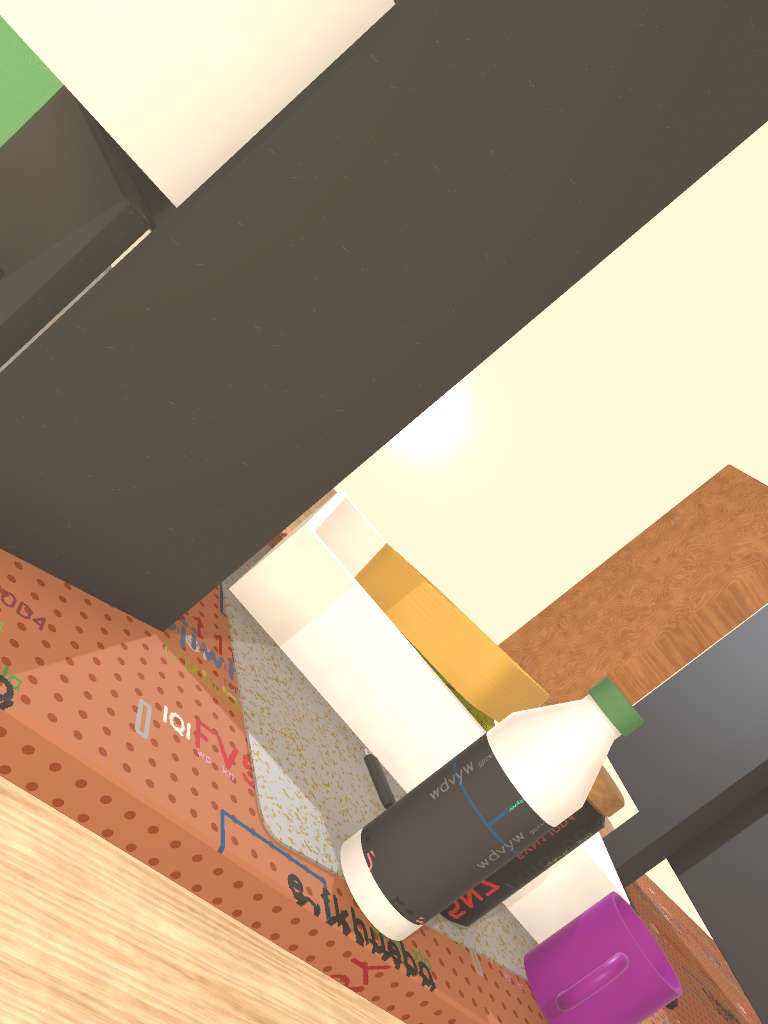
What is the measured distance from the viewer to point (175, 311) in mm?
317

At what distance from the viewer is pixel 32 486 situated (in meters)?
0.340

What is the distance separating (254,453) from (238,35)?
17.8 cm

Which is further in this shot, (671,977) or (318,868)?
(671,977)

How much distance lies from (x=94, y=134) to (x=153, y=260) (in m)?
0.129

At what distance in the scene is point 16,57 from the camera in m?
3.565

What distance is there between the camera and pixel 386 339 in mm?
368

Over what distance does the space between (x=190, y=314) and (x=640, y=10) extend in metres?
0.230

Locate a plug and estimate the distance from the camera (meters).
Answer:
[379, 779], 0.524 meters

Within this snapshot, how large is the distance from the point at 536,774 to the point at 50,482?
27.5 cm

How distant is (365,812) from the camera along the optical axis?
1.585ft

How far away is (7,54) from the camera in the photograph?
11.561ft

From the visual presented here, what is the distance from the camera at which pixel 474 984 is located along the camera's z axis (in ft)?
1.467

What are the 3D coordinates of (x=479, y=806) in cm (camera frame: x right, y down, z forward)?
(4.9, 15.2, 38.7)

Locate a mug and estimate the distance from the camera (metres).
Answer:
[592, 950], 0.500 metres

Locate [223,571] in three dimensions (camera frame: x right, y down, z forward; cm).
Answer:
(-8.9, 3.3, 41.8)

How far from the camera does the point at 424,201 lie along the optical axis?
1.088 ft

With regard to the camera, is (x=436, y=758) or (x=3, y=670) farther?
(x=436, y=758)

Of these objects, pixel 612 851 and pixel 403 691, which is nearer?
pixel 403 691
